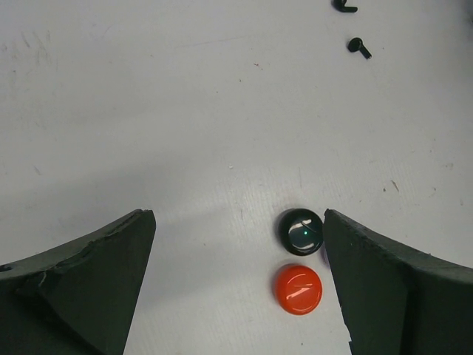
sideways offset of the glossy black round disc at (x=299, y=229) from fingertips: right: 63 millimetres
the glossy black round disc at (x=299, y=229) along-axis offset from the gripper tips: 69 millimetres
